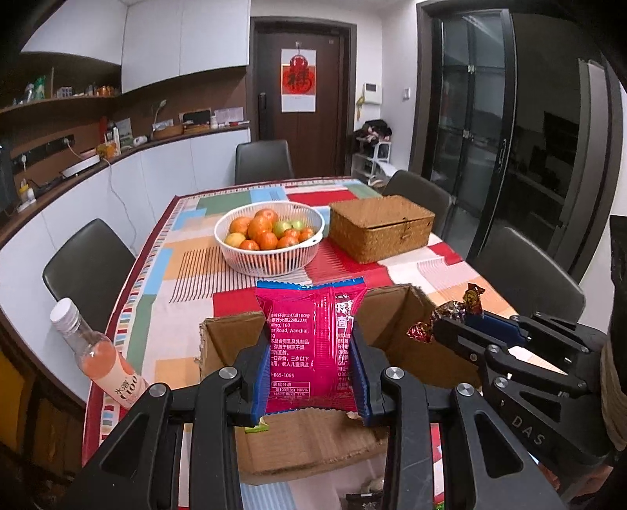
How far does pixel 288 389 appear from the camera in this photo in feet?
0.30

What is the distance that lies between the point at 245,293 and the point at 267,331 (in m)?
0.37

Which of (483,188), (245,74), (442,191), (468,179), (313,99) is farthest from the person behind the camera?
(313,99)

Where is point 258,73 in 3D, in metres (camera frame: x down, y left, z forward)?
(-1.742, 0.473, 1.626)

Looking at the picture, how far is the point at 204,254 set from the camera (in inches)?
22.47

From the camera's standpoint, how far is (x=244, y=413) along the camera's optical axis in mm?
63

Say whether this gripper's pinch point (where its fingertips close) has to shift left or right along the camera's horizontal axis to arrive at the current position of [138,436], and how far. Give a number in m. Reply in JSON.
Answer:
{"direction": "left", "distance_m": 0.052}

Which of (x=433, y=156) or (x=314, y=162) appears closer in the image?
(x=433, y=156)

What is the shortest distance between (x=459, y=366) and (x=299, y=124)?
7.772ft

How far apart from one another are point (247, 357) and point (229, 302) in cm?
37.3

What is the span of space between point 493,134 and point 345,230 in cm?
132.0

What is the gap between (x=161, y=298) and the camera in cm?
43.5

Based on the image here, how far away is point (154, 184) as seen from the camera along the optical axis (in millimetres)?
1542

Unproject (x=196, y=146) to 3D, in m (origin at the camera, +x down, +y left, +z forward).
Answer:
(-0.906, 0.855, 1.503)

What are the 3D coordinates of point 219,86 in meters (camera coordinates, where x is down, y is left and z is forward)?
(-1.481, 0.750, 1.472)

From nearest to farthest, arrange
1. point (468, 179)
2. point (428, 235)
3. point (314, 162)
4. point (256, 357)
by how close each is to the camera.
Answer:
1. point (256, 357)
2. point (428, 235)
3. point (468, 179)
4. point (314, 162)

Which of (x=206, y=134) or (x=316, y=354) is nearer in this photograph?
(x=316, y=354)

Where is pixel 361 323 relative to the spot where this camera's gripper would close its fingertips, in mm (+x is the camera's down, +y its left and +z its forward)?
(30, -60, 140)

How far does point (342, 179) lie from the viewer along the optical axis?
1115mm

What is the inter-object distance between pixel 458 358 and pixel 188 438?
0.34 metres

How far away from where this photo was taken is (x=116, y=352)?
0.22 m

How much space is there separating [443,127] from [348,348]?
76.76 inches

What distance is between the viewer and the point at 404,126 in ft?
5.52

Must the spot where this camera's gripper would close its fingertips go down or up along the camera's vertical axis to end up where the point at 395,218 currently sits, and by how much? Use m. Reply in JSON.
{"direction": "up", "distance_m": 0.149}

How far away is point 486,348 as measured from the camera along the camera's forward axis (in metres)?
0.10

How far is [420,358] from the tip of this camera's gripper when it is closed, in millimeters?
200

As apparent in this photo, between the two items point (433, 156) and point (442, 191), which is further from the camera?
point (433, 156)
